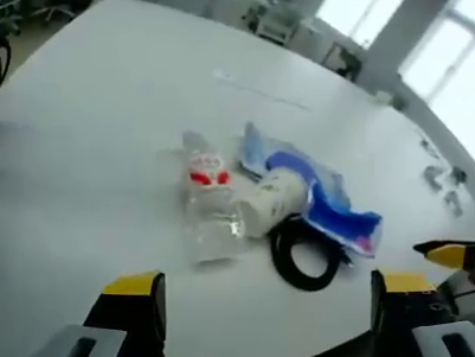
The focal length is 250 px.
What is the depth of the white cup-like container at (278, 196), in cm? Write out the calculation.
Real span ~ 5.3 cm
Edges: (259, 182), (282, 219)
Apparent span = sqrt((282 - 259)**2 + (219 - 182)**2) = 44 px
Depth = focal length * real span / apparent span = 250 * 5.3 / 44 = 30.1 cm
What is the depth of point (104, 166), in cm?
27.0
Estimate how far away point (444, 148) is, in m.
2.051
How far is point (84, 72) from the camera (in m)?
0.359
